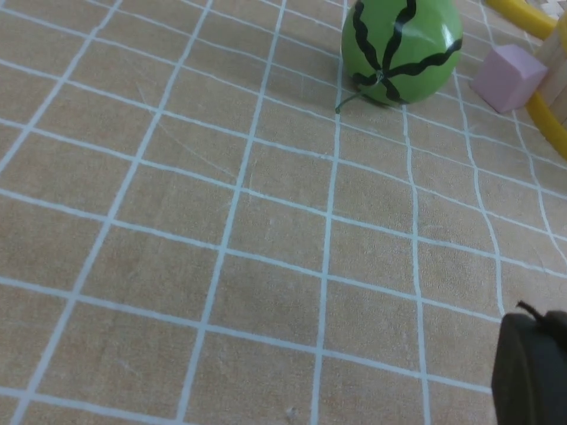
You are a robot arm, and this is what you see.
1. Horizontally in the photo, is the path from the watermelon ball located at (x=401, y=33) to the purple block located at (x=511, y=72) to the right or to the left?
right
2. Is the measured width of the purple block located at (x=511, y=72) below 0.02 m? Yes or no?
No
